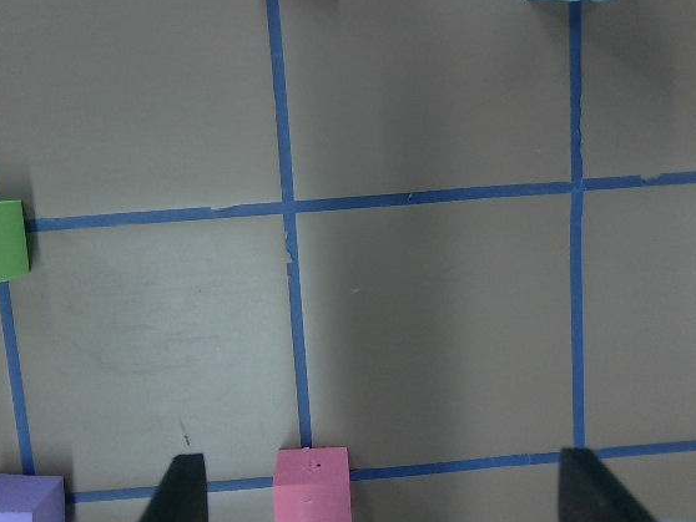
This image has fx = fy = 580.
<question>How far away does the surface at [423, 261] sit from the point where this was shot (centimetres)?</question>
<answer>49</answer>
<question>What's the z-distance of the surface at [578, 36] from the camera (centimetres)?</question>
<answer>47</answer>
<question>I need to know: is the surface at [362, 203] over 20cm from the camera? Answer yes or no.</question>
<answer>yes</answer>
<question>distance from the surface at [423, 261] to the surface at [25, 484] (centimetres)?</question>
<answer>38</answer>
